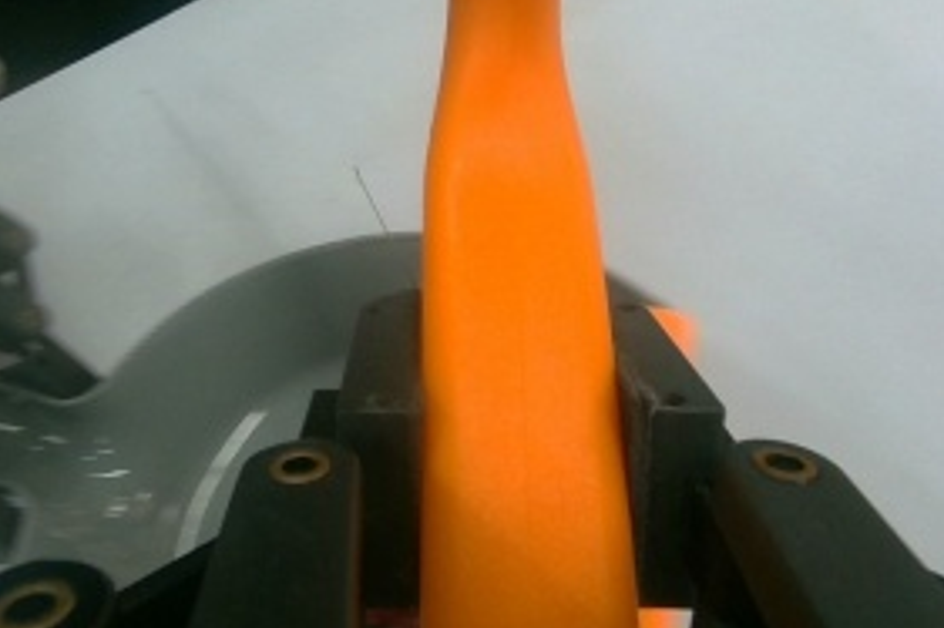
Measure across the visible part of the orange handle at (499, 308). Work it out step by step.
Real size: about 2.2 cm
Endpoints: (424, 308), (606, 308)
Size in the image = 606 - 424 = 182 px
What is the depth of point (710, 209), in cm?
24.1
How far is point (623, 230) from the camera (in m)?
0.242
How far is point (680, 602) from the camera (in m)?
0.080
